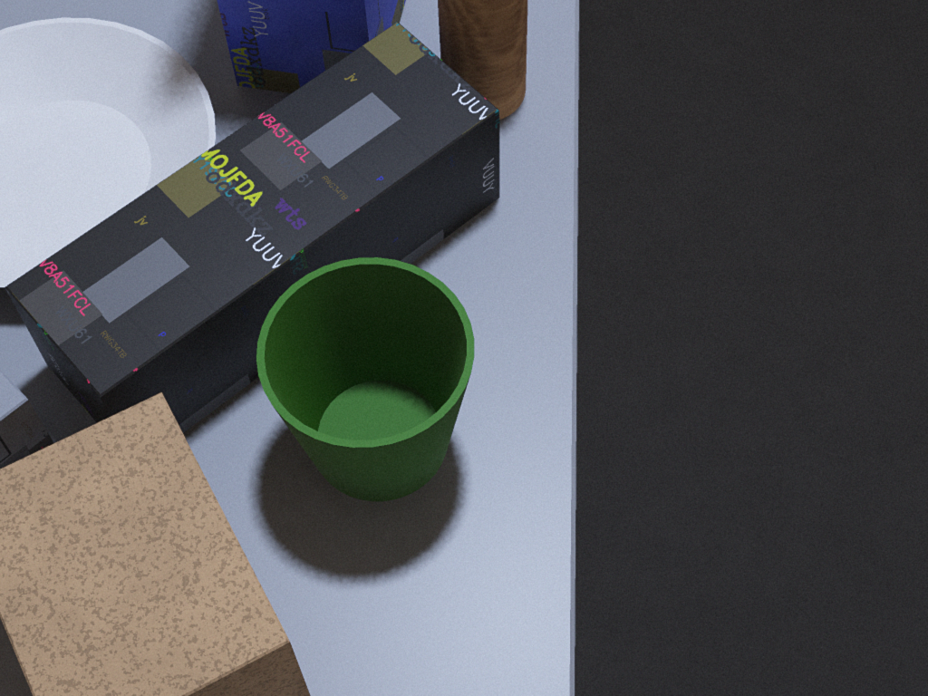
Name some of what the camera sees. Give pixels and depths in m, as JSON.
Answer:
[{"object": "cup", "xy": [369, 372], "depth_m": 0.639}]

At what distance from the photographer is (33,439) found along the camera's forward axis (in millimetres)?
611

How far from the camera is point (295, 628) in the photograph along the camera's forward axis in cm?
59.4

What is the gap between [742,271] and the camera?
1.746 meters

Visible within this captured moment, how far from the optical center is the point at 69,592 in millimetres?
523

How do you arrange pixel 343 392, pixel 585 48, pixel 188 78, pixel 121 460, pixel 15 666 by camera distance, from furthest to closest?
pixel 585 48
pixel 188 78
pixel 343 392
pixel 15 666
pixel 121 460

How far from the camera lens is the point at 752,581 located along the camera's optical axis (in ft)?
5.111

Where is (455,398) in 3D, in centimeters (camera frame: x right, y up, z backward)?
(-0.3, -1.9, -55.6)

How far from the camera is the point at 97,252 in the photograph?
60.5 cm

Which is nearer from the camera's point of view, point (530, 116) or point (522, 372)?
point (522, 372)

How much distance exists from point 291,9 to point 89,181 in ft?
0.412

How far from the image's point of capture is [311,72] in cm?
71.0

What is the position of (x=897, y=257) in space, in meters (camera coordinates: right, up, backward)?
(0.508, 0.106, -1.751)

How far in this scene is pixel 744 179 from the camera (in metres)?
1.811

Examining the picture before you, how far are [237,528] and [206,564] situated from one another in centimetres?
8.8

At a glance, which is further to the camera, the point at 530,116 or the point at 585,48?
the point at 585,48

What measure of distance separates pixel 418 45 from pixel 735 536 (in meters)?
1.032

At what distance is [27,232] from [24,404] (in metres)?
0.125
